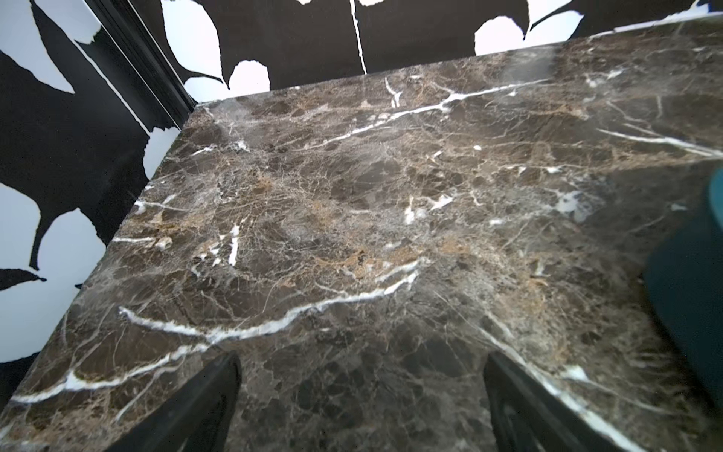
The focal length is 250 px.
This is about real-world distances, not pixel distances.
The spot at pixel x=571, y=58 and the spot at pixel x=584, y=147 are 15.8 cm apart.
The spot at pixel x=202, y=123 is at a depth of 34.7 cm.
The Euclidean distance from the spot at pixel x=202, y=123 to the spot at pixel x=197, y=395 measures 36.2 cm.
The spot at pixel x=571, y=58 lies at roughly 30.1 cm from the camera.
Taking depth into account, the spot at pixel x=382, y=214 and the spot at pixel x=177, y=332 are 16.9 cm apart.
